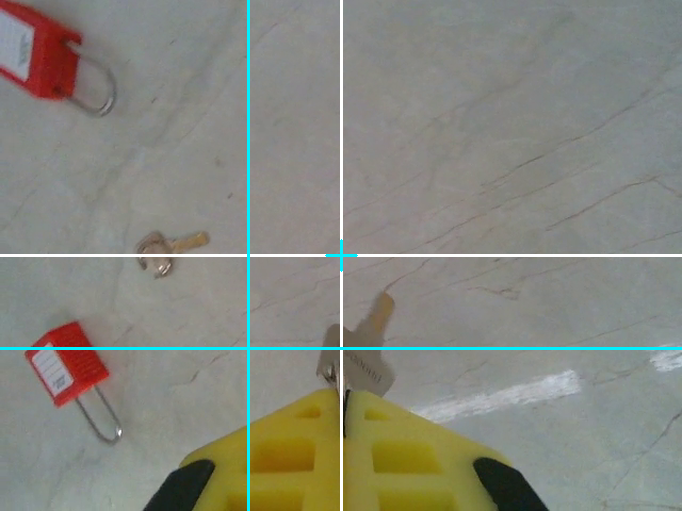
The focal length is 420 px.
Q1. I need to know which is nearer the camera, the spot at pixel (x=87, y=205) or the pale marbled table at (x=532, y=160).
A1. the pale marbled table at (x=532, y=160)

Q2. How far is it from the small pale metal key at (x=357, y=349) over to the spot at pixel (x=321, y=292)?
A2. about 34 mm

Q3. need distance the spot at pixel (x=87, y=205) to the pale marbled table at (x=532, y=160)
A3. about 247 mm

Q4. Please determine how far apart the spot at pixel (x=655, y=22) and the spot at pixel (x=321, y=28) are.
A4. about 121 mm

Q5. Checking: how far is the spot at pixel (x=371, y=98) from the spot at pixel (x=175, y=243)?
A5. about 134 mm

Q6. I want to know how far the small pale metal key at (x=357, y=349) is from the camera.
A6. about 208 mm

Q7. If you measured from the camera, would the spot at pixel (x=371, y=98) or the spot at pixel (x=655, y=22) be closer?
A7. the spot at pixel (x=655, y=22)

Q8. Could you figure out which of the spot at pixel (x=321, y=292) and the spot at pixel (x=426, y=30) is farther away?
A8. the spot at pixel (x=321, y=292)

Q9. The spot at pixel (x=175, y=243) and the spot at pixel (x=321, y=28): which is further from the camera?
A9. the spot at pixel (x=175, y=243)

